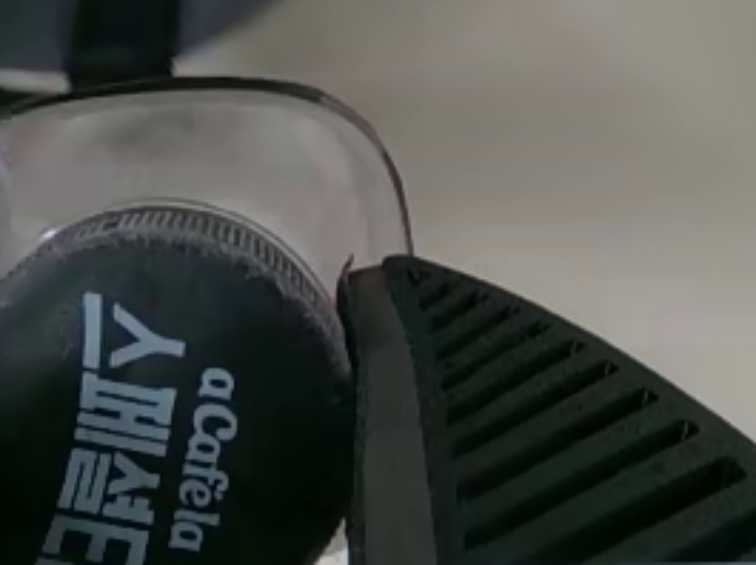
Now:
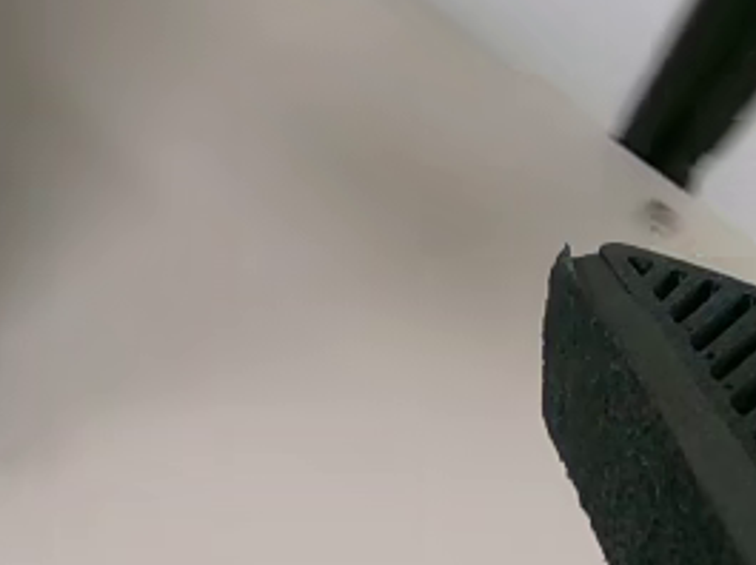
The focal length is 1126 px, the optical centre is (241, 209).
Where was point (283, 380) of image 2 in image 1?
[618, 222]
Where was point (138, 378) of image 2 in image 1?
[450, 170]
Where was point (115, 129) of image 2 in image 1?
out of view
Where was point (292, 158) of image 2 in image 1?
out of view
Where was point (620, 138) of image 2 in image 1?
out of view
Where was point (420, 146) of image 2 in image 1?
out of view
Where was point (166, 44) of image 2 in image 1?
out of view
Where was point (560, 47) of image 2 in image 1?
out of view
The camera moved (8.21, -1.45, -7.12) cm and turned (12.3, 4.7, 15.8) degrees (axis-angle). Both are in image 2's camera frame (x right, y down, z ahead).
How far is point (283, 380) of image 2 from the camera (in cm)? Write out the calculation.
In image 1: (618, 222)
Lens distortion: small
With the camera's turn undone = (618, 222) rotated by (-12.3, -4.7, -15.8) degrees = (546, 371)
Disparity in x = 546 - 283 = 263 px
Pixels from centre = 546 - 241 = 305 px
Depth = (focal length * move right - pixels from centre * move ahead) / disparity = (1126 * 8.21 - 305 * (-7.12)) / 263 = (9244.46 - (-2171.6)) / 263 = 11416.06 / 263 = 43.4 cm
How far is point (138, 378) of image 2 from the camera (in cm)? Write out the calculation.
In image 1: (450, 170)
Lens distortion: small
With the camera's turn undone = (450, 170) rotated by (-12.3, -4.7, -15.8) degrees = (373, 367)
Disparity in x = 373 - 138 = 235 px
Pixels from centre = 373 - 241 = 132 px
Depth = (focal length * move right - pixels from centre * move ahead) / disparity = (1126 * 8.21 - 132 * (-7.12)) / 235 = (9244.46 - (-939.84)) / 235 = 10184.3 / 235 = 43.3 cm
